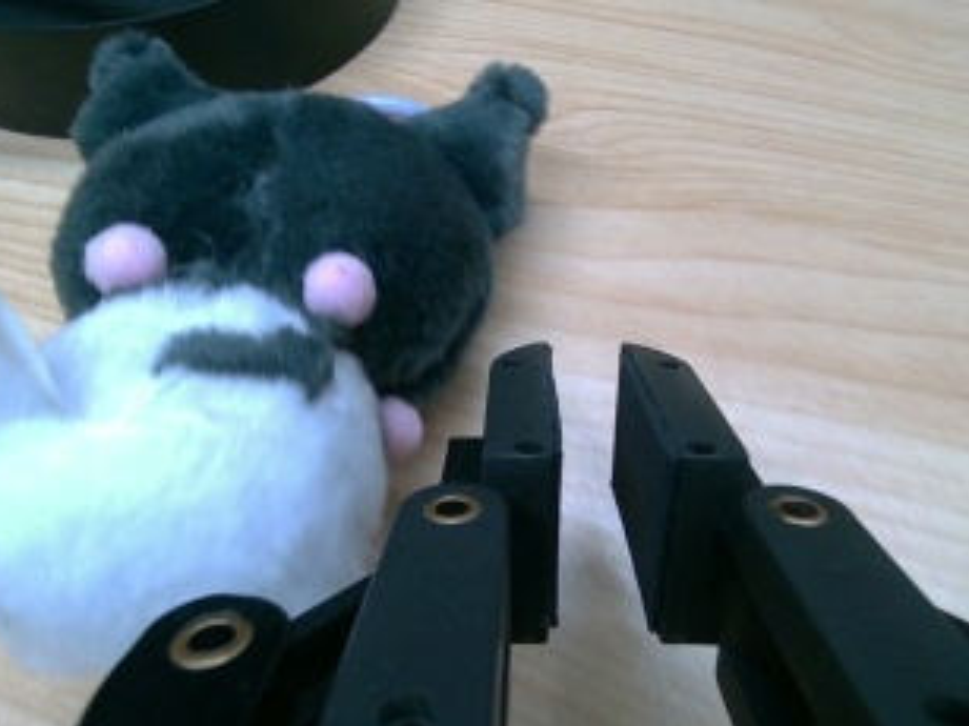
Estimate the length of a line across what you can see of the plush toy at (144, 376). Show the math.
Actual size ≈ 8.8 cm
Opposite edges: (19, 654), (272, 93)
Apparent size = √((272 - 19)² + (654 - 93)²) = 615 px
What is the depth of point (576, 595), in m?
0.12
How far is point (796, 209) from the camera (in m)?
0.17
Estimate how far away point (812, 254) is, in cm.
15.8
